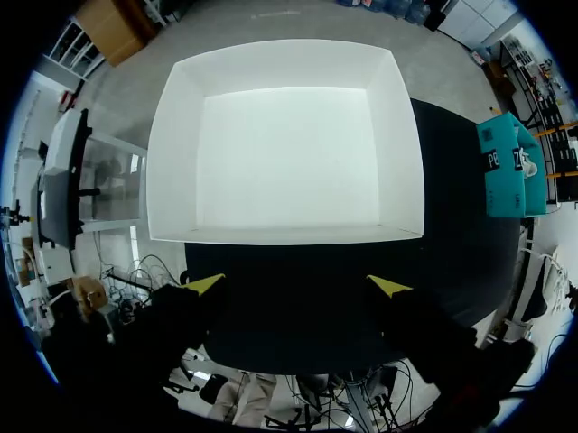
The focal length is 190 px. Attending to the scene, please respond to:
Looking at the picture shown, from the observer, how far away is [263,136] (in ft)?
1.135

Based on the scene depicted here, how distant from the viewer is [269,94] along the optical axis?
34.6cm

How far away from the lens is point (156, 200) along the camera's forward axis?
22.5 cm

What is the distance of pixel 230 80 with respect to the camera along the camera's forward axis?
307 millimetres

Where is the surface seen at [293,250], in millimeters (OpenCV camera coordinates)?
(-3, 75, 350)

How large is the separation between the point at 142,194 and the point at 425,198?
1.705 m

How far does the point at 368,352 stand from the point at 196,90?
0.727m

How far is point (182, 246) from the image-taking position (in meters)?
1.140

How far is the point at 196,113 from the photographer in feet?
1.051

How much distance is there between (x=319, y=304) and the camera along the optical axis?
0.351 meters

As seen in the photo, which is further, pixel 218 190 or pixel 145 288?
pixel 145 288

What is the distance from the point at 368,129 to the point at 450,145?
0.816ft

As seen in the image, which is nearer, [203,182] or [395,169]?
[395,169]

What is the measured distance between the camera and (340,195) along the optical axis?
34.7 cm

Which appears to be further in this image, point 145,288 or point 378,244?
point 145,288

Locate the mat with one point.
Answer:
(298, 311)

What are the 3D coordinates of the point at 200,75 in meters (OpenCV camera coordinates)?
(-0.188, -0.265, 0.268)

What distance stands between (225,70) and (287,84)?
134mm
